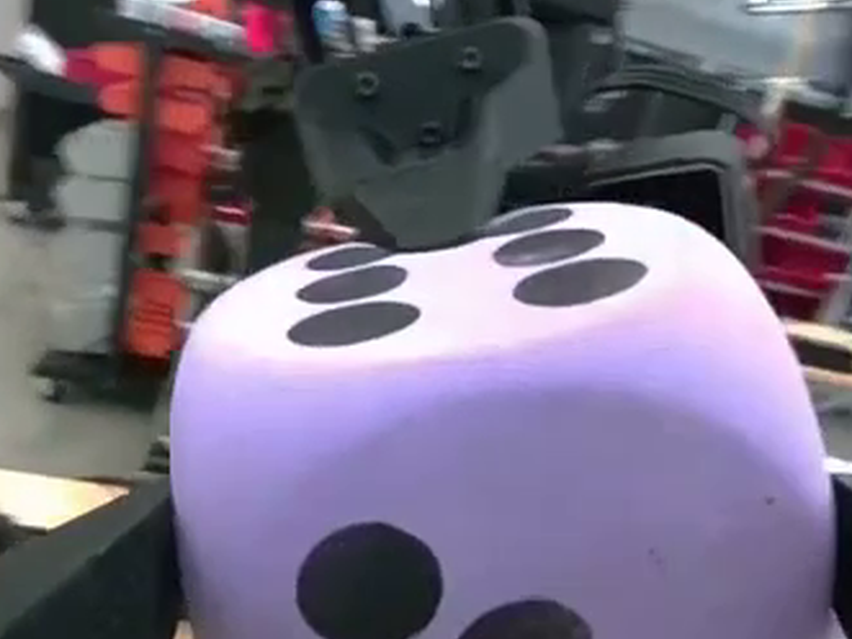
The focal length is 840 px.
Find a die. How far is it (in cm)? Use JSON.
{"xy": [500, 477], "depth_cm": 9.2}
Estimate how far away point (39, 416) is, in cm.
259.6
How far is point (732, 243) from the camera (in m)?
0.238
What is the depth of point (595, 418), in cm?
9.0
